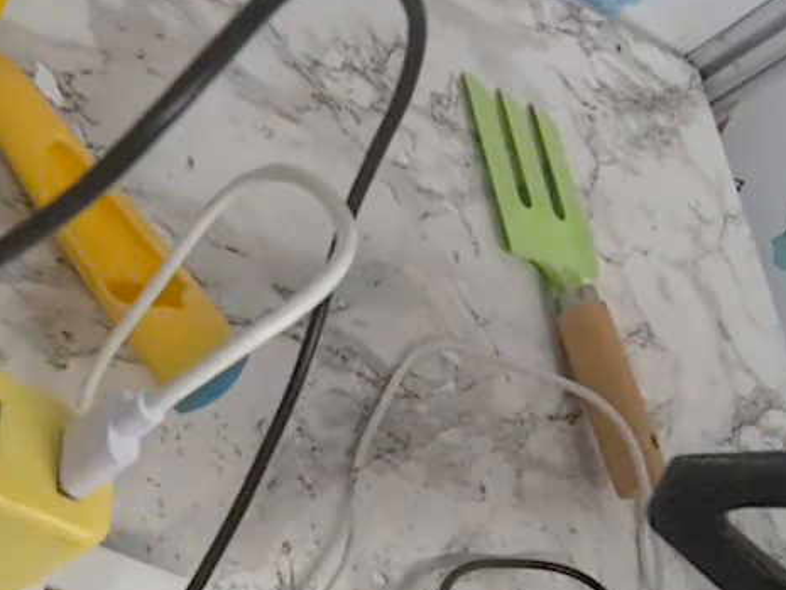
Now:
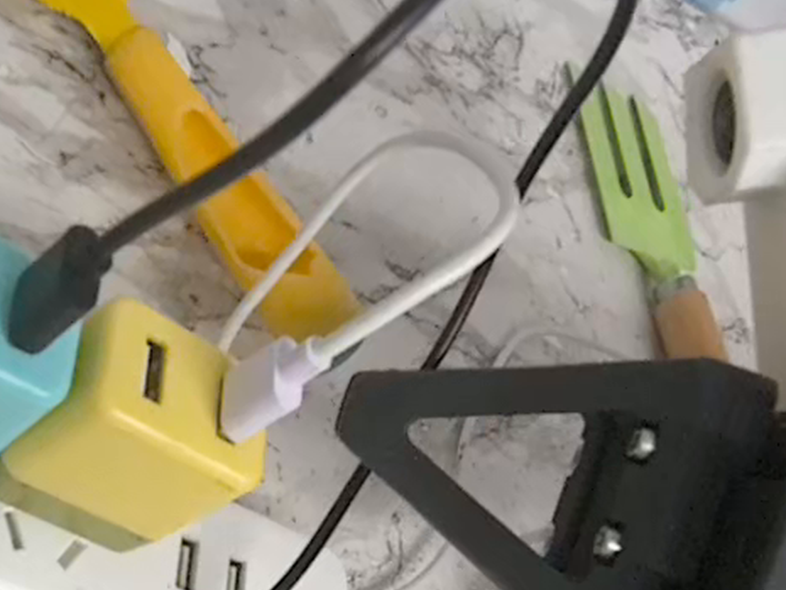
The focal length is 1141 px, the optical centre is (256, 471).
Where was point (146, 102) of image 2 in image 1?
[10, 134]
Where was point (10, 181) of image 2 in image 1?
out of view
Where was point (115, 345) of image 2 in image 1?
out of view
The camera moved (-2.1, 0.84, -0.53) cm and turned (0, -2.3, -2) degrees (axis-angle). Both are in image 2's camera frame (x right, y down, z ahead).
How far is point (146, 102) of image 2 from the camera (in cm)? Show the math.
In image 1: (10, 134)
Lens distortion: small, but non-square pixels can throw off triangulation
Depth ≈ 31.7 cm
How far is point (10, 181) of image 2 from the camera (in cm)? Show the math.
In image 1: out of view, so can't triangulate
Depth ≈ 29.3 cm
